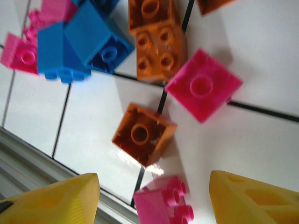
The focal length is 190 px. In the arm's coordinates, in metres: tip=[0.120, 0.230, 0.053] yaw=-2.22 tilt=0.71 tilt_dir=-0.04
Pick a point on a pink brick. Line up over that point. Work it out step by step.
Pink brick: at (163, 205)
Going straight down, the gripper lands at: (179, 167)
Gap right in the image ≈ -0.002 m
Gap up in the image ≈ -0.017 m
Image right, in the arm's axes = (cos(yaw), sin(yaw)) = (cos(-2.22), sin(-2.22)) = (-0.605, -0.797)
Image up, in the arm's axes = (-sin(yaw), cos(yaw)) = (0.797, -0.605)
Move = gap right · image right + gap up · image up = -0.002 · (-0.605, -0.797) + (-0.017) · (0.797, -0.605) = (-0.012, 0.012) m
Goal = tip + move = (0.120, 0.230) + (-0.012, 0.012) = (0.108, 0.242) m
Length of the move = √((-0.012)² + 0.012²) = 0.017 m
Lined up before moving (within 0.02 m)? 0.017 < 0.02, so yes
